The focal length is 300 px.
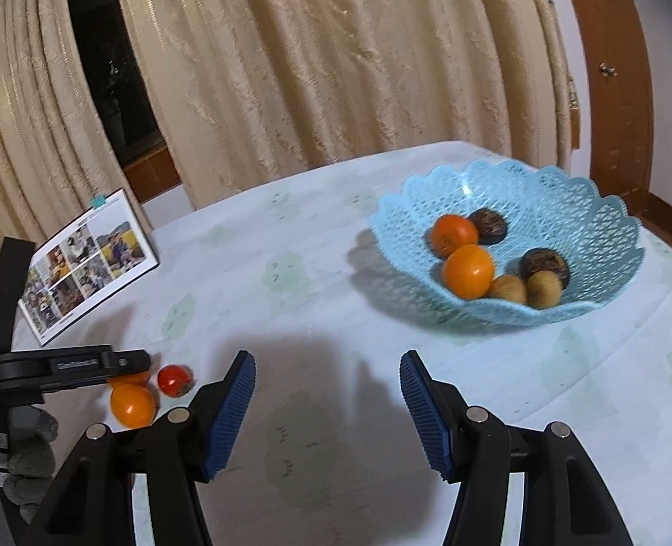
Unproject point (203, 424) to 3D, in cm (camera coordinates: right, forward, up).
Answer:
(-3.7, 7.0, -4.2)

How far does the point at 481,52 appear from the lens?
0.574 metres

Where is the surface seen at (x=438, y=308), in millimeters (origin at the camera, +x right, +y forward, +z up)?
(74, 206, -25)

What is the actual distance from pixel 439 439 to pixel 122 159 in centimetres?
101.5

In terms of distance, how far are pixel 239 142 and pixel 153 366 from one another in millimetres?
562

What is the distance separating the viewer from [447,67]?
59.7 cm

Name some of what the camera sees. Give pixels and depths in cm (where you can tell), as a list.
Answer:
- cloth (308, 274): 28.2 cm
- blue lace basket (571, 196)

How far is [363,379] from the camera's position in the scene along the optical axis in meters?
0.174

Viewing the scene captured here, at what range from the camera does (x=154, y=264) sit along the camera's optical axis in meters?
0.409

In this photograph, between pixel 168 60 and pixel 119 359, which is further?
pixel 168 60

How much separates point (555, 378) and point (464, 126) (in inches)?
30.24

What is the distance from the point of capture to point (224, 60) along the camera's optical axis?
1.550ft

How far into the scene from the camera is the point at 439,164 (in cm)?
44.3

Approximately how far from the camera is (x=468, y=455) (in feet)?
0.202

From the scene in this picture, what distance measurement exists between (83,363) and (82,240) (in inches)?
13.90

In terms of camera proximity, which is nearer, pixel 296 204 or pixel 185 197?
pixel 296 204

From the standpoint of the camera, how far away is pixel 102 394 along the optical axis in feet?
0.679

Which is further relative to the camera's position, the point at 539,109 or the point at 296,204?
the point at 539,109
